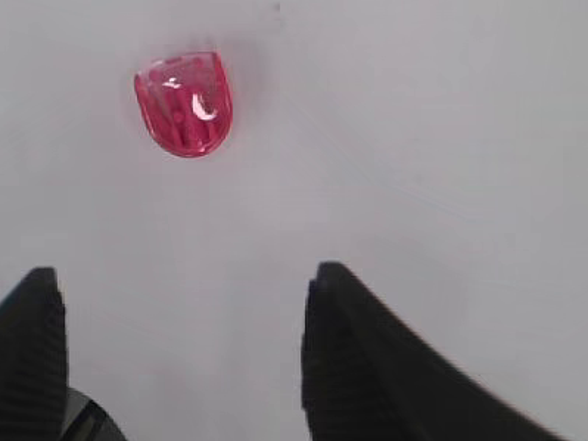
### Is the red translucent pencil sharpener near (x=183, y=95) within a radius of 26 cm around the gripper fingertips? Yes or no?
Yes.

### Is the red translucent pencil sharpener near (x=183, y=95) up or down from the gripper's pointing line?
Down.

